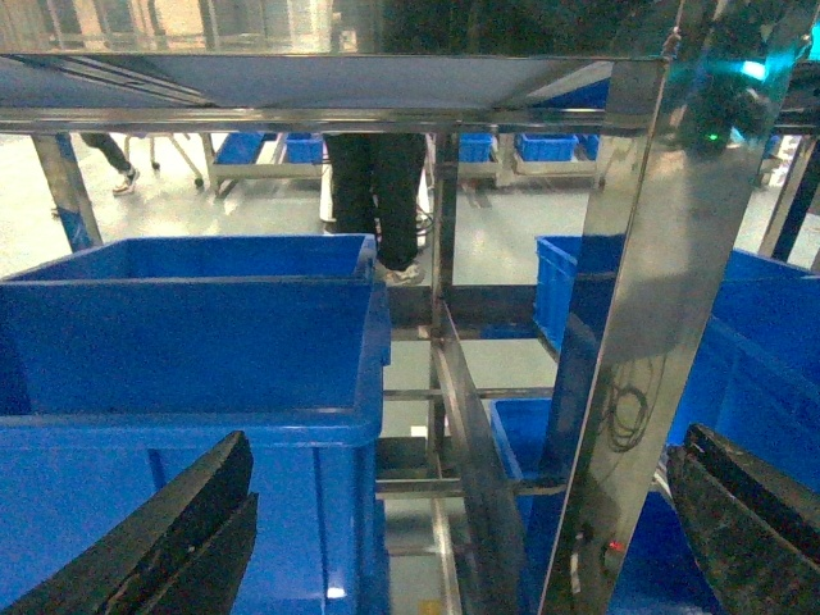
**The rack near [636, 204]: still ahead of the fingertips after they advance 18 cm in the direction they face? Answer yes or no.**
no

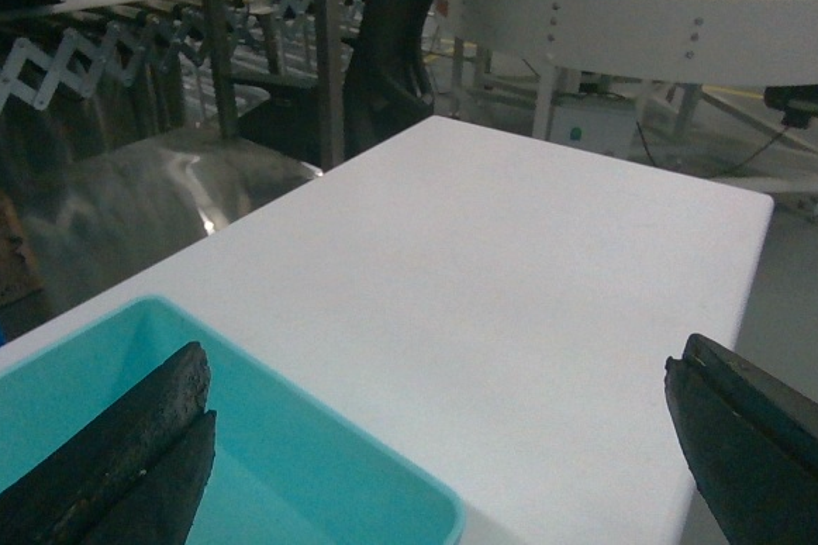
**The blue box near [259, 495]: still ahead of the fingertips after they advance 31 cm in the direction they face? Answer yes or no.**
no

